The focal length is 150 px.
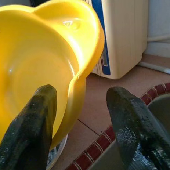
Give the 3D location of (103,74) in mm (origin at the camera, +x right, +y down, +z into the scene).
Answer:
(37, -22, 301)

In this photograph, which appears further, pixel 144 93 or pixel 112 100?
pixel 144 93

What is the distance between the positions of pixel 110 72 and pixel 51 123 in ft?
0.738

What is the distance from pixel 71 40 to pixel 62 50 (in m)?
0.017

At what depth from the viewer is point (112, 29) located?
238 mm

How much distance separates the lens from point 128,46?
28.2cm

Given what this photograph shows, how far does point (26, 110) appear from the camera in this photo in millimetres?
67

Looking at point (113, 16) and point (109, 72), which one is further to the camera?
point (109, 72)

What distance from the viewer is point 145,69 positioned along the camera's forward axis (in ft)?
1.094

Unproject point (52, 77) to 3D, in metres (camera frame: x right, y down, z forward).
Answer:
(-0.032, -0.007, 0.141)

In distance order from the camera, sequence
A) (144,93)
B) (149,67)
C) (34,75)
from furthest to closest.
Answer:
1. (149,67)
2. (144,93)
3. (34,75)

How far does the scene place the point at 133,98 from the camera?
82 mm

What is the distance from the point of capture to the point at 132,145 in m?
0.064

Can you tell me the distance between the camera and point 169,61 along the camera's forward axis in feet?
1.129

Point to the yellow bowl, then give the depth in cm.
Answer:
(20, 66), 14.9 cm

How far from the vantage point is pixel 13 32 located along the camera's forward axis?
0.394 feet

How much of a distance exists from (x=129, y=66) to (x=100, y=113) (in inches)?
4.63

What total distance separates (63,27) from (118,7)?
0.530 ft
